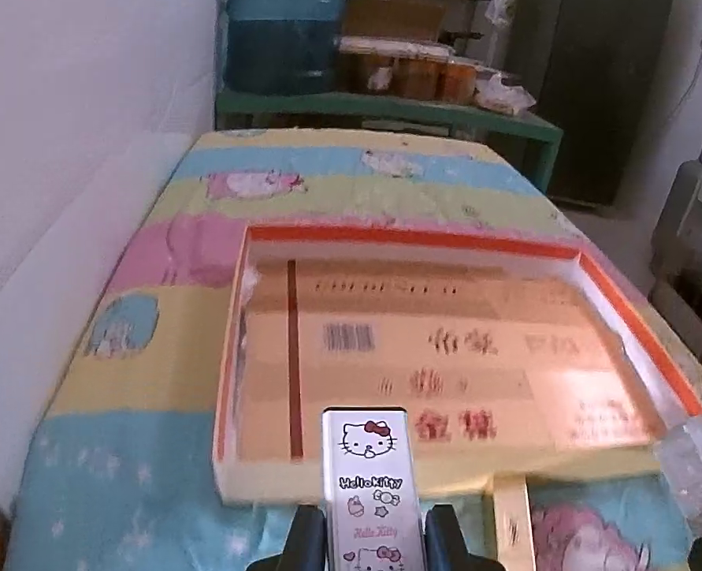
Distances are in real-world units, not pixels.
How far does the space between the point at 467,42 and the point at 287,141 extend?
177.2 cm

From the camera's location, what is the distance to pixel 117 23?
13.85 inches

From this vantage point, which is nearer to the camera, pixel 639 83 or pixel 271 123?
pixel 271 123

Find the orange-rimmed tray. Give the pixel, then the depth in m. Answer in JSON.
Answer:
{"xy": [636, 328], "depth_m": 0.328}

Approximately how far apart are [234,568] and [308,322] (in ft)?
0.56

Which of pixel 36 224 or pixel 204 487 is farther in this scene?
pixel 36 224

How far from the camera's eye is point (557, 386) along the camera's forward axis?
0.959 feet

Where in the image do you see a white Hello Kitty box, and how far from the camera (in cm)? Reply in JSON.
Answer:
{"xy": [374, 538], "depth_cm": 10.5}

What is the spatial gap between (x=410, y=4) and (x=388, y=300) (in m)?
1.00

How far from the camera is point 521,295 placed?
38.3 cm

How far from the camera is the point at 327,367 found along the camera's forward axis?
28.4 centimetres

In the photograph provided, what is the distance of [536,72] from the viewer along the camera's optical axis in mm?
1863

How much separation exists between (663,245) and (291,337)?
169.6 cm

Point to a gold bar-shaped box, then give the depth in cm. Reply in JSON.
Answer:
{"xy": [514, 525], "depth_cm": 18.8}

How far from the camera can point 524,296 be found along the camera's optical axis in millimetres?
380

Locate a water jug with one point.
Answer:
(288, 13)

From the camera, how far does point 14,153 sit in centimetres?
22.0

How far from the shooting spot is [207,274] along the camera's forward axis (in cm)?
36.9

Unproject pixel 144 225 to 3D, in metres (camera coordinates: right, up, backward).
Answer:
(-0.202, 0.066, -0.448)

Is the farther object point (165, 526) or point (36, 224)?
point (36, 224)

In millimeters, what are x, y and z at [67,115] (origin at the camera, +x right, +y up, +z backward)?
(-196, 130, -285)
